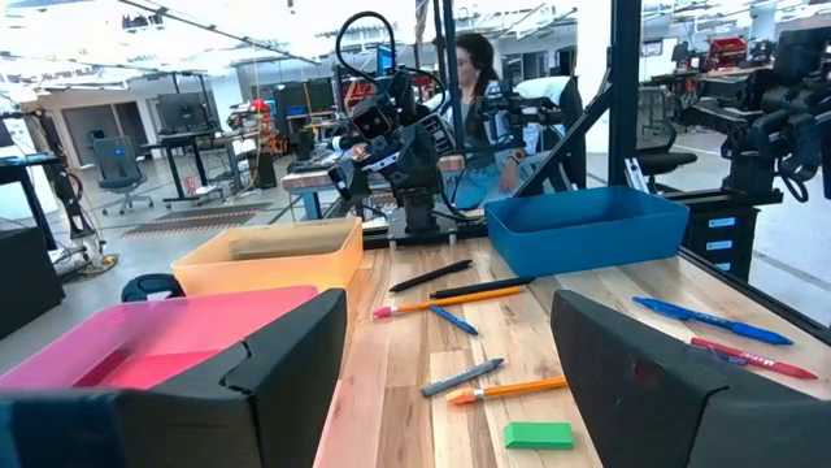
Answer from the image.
Query: I'm trying to aim at the green eraser — tell me the sideways and up/down shift.
Result: Right 7.5 centimeters, down 19.2 centimeters.
Query: How far ahead of the fingertips is the green eraser, measured along the gripper's pointing direction?
Result: 14.8 centimeters.
